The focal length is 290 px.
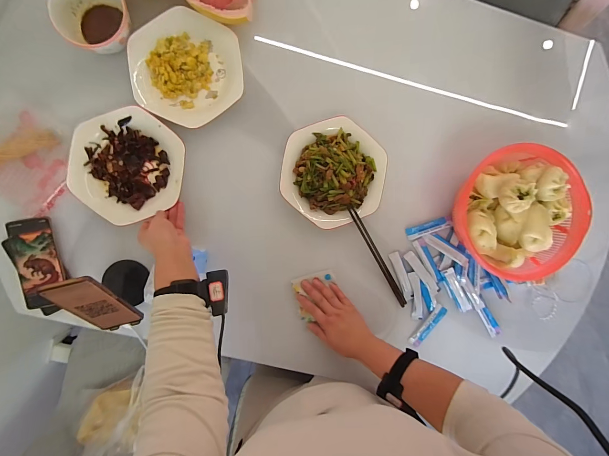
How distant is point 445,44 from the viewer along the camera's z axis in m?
0.59

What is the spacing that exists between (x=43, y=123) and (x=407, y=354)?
2.530 ft

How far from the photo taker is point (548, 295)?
0.59 m

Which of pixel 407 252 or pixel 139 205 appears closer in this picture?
pixel 139 205

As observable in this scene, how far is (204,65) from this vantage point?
55.4 cm

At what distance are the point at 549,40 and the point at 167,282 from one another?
84.9cm

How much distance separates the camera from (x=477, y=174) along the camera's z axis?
1.726 ft

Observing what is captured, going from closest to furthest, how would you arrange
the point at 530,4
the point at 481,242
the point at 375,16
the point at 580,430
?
the point at 481,242 < the point at 375,16 < the point at 530,4 < the point at 580,430

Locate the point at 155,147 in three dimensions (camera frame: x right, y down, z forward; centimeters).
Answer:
(-27.9, -15.2, 54.7)

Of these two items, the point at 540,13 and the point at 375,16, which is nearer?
the point at 375,16

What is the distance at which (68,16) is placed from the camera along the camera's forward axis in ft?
1.67

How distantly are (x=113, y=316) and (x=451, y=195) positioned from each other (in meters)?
0.68

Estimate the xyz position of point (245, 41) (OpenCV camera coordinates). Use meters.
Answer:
(-0.110, -0.350, 0.547)

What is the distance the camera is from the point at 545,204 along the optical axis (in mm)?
542

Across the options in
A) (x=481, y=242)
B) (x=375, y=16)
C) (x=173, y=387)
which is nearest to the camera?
(x=173, y=387)

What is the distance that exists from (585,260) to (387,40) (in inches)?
27.12

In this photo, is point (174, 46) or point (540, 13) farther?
point (540, 13)

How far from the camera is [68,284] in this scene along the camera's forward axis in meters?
0.40

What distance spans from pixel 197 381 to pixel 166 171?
0.37 metres

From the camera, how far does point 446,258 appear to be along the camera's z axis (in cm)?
61.1

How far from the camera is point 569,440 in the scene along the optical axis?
1.32 metres

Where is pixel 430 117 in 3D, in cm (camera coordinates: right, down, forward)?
(26.7, -23.4, 61.7)

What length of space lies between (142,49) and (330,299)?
586 millimetres
